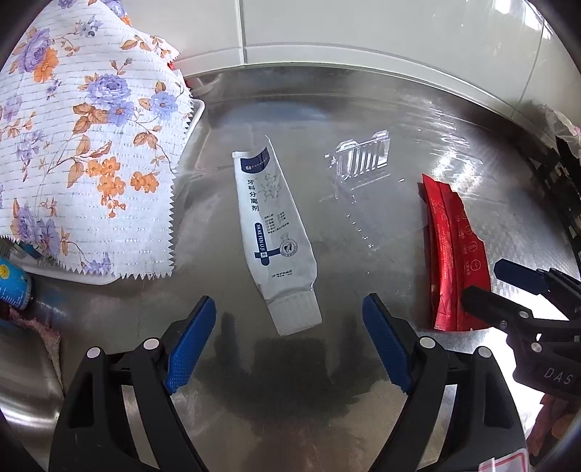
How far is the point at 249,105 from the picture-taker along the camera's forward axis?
0.259m

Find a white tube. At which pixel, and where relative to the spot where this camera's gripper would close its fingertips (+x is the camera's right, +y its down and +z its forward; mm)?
(274, 232), offset (-9, -39, 16)

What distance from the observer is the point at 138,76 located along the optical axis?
0.364 feet

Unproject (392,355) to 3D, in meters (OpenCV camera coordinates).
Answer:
(0.041, 0.046, 0.072)

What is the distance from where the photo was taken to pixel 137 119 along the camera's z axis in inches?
4.74

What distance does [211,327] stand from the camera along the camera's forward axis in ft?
0.346

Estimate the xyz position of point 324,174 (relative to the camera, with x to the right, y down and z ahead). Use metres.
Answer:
(0.031, -0.056, 0.187)

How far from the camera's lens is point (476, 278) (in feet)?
0.398

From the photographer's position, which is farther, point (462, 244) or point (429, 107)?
point (429, 107)

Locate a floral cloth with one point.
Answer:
[84, 145]

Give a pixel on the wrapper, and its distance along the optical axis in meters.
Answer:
[453, 250], 0.139 meters

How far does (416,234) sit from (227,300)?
148 millimetres

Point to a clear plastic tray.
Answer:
(359, 163)

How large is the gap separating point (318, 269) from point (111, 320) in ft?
0.526

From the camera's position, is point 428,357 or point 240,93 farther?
point 240,93

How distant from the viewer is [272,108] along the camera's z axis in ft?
0.827

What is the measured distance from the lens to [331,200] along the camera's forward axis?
0.172 meters

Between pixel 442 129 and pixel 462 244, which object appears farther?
pixel 442 129

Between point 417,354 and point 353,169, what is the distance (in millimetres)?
165

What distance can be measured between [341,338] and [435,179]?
18.5cm

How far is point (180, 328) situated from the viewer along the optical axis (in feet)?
0.269
